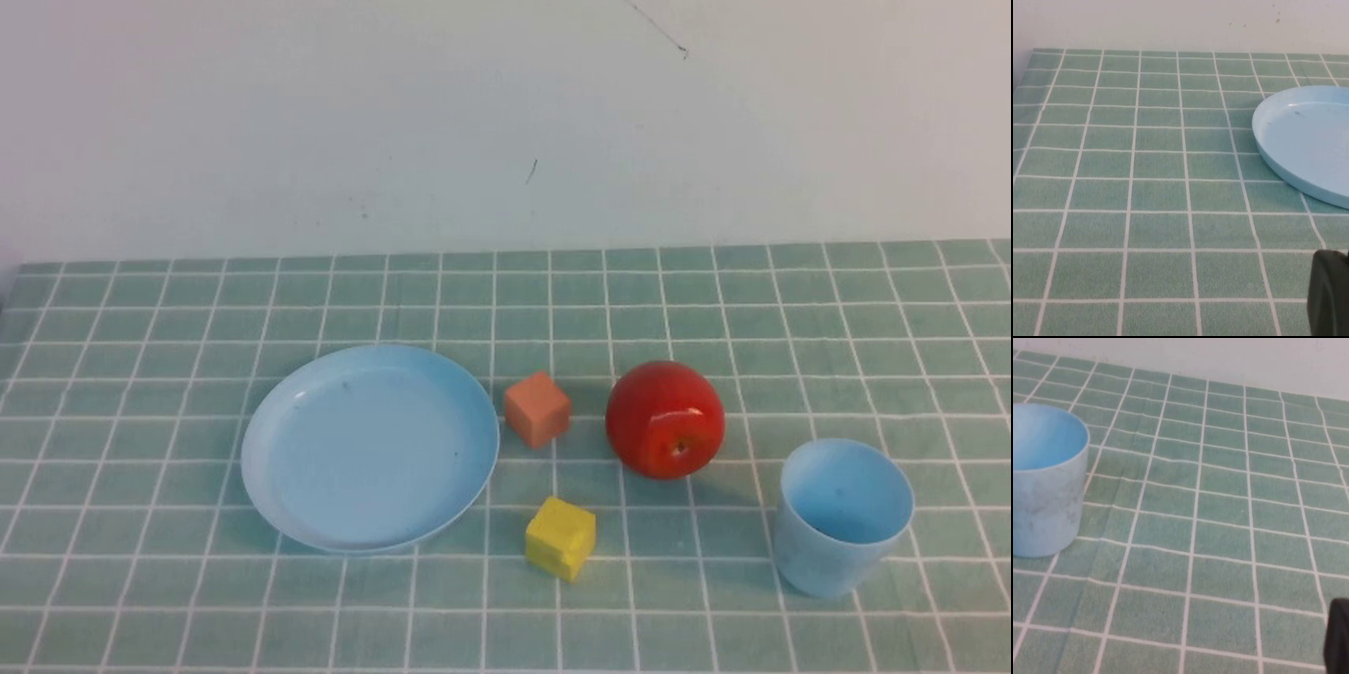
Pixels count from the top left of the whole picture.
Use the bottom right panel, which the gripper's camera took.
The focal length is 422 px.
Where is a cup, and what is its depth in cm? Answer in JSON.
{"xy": [1029, 478], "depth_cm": 24.2}
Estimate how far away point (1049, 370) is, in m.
0.52
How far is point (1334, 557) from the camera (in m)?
0.34
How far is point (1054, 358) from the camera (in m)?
0.54
